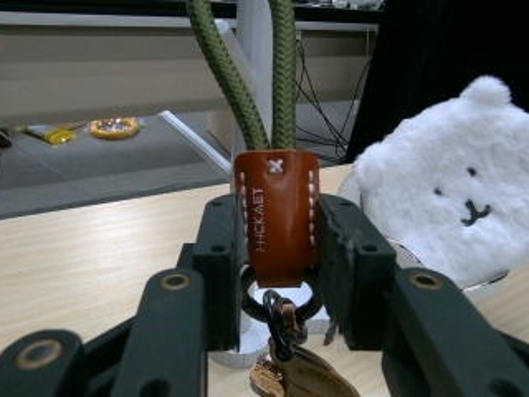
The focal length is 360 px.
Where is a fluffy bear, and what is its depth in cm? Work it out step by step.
Pixel: (470, 181)
Opposite edges: (409, 118), (520, 264)
Span in pixels = √((520 - 409)² + (264 - 118)²) = 183 px
Actual span ≈ 12.6 cm
Depth = focal length · actual span / span in pixels = 360 · 12.6 / 183 = 24.8 cm
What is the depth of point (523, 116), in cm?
23.9
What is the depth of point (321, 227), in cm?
9.7
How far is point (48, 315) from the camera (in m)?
0.272
